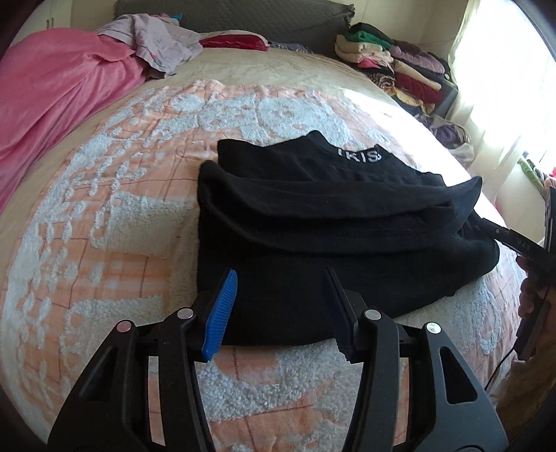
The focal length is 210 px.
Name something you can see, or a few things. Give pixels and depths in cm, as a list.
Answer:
- small garment [313, 223]: 16.2 cm
- peach-and-white textured blanket [104, 216]: 17.0 cm

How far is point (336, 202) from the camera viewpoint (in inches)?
6.77

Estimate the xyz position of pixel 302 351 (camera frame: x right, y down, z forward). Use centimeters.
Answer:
(1.8, 9.3, 13.2)

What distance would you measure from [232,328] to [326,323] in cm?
6.4

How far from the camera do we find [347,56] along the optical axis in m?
1.256

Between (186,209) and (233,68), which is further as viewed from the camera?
(233,68)

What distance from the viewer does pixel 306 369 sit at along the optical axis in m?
0.122

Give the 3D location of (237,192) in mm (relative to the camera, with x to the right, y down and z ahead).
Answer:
(-30, -22, 159)

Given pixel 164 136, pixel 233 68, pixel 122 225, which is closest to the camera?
pixel 122 225

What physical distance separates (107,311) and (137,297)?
0.032 meters

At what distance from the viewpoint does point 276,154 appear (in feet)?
0.734

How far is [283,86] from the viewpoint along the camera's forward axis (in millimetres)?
503

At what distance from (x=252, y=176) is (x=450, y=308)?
0.847 feet

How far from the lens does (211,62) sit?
2.169ft

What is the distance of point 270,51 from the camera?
1.029m

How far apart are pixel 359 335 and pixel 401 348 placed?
20 millimetres

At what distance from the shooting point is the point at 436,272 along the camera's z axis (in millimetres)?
168

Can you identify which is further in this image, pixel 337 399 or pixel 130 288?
pixel 130 288
